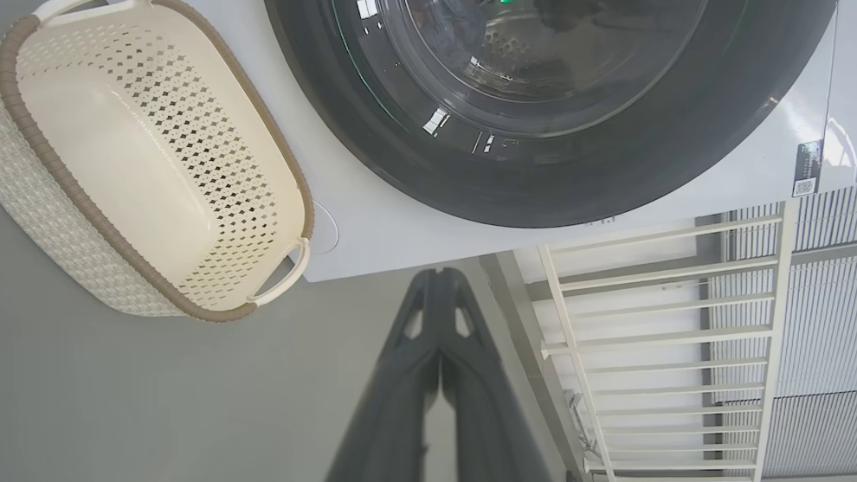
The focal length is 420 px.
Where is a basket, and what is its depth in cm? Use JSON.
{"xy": [130, 156], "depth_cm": 45.7}
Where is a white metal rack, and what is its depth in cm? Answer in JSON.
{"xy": [659, 342], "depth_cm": 176.7}
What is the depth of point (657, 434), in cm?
217.0
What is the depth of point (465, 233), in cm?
52.5
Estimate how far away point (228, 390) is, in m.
0.502
